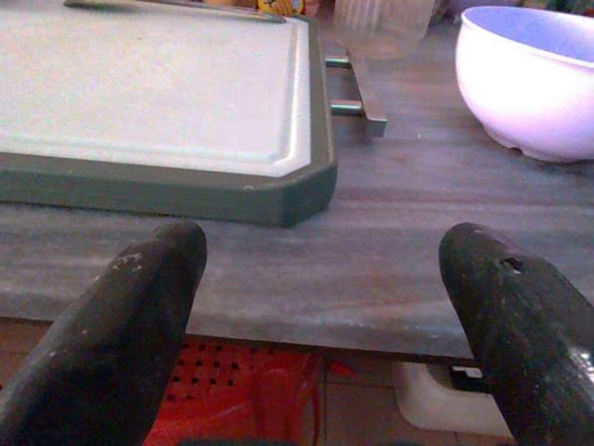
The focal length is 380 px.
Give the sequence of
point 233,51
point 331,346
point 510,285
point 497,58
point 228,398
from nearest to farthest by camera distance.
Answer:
point 510,285
point 331,346
point 497,58
point 233,51
point 228,398

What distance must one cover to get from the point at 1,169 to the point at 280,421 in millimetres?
360

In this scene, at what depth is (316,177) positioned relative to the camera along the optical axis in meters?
0.15

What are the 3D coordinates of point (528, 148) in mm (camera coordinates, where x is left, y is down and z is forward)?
(-131, -43, 217)

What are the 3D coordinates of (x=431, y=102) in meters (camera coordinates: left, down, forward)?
(-0.095, -0.088, 0.276)

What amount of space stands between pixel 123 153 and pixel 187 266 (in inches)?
3.45

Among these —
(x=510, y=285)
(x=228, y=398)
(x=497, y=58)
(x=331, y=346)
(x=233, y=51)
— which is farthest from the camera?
(x=228, y=398)

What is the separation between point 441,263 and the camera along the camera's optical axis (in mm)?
99

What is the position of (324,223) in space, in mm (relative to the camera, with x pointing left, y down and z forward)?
(-10, 0, 161)

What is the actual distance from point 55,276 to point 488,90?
0.724 ft

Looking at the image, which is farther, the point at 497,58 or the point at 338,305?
the point at 497,58

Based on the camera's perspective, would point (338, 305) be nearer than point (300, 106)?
Yes

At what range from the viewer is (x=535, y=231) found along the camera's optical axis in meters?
0.17

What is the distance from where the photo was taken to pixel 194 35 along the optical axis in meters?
0.29

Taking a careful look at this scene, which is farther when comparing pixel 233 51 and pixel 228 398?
pixel 228 398

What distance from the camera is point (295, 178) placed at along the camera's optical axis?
0.15 meters

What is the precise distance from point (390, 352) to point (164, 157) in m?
0.11

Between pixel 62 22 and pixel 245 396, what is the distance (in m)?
0.35

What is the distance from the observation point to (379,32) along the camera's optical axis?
346mm

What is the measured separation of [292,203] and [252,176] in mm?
19

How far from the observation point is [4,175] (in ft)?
0.46

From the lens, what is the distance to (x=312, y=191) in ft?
0.51

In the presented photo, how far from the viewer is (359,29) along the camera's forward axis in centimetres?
34.9
